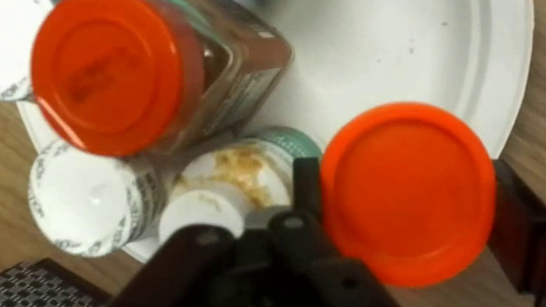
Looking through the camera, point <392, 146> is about 158 mm away.
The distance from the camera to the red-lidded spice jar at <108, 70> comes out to 143 mm.
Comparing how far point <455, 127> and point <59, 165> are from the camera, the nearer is point <455, 127>.
